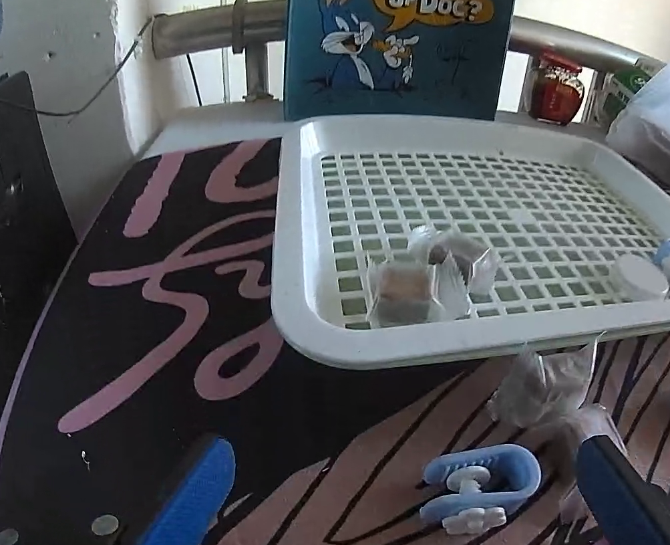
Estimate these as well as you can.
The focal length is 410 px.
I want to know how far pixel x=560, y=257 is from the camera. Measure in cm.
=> 22.7cm
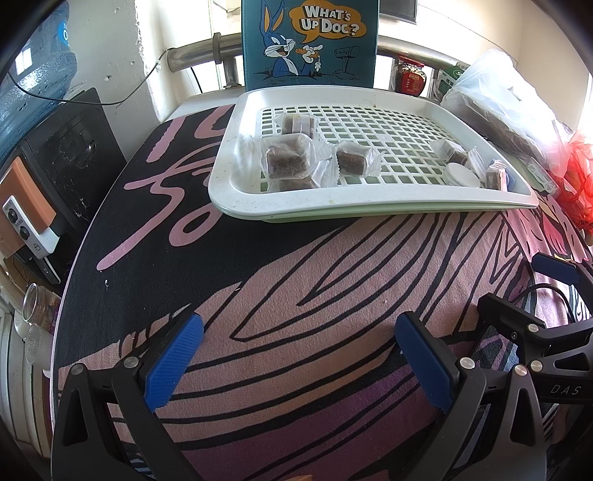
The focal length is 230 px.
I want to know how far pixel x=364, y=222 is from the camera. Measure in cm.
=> 15.5cm
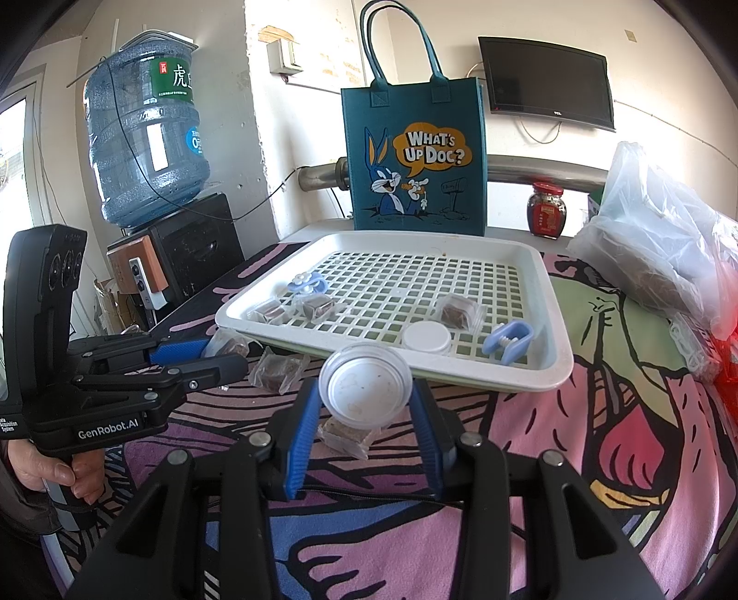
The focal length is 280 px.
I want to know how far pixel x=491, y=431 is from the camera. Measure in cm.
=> 16.0cm
